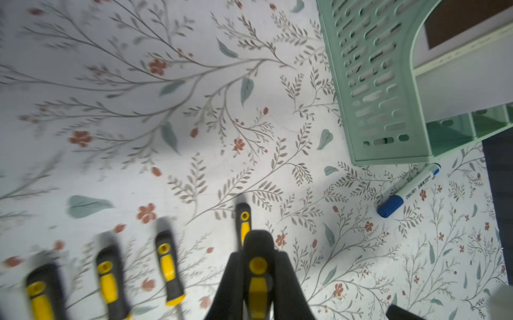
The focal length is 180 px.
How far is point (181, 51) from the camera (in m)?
0.183
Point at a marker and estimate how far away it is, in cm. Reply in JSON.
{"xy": [405, 194], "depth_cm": 25.8}
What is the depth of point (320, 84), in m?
0.238
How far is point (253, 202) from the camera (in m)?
0.197
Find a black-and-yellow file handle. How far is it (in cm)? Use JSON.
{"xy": [164, 244], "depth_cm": 15.4}
